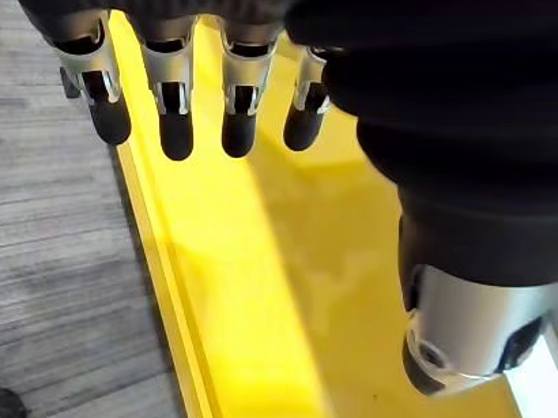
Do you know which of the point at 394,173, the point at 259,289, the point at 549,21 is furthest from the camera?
the point at 259,289

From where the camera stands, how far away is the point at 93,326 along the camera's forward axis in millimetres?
536

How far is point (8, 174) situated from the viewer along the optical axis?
1.761 feet

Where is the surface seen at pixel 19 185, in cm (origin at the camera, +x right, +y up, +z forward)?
(-35.4, 3.1, 54.0)

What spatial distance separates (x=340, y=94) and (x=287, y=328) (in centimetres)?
39.1

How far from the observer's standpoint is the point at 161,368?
56.3 centimetres

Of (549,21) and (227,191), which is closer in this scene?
(549,21)

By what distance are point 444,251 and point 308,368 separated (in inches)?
15.16

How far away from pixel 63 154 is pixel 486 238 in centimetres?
62.4

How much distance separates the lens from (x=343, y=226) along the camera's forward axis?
0.507 m

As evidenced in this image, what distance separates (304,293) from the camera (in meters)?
0.454

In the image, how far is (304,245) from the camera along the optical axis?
0.472m

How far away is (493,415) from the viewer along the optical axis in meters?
0.546

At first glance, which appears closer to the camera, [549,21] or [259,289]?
[549,21]

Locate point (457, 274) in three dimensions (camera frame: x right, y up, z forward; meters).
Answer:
(0.034, -0.013, 0.081)

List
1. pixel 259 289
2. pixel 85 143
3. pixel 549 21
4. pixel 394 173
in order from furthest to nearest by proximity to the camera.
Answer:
pixel 85 143 > pixel 259 289 > pixel 394 173 > pixel 549 21

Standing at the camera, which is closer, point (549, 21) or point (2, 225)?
point (549, 21)

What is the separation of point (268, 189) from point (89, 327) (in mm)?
308

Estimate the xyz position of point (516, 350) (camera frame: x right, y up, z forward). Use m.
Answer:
(0.050, -0.030, 0.090)

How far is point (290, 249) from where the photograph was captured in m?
0.463

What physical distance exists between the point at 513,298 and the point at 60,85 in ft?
2.237

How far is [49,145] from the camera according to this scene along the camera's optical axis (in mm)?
575

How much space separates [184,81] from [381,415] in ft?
1.417
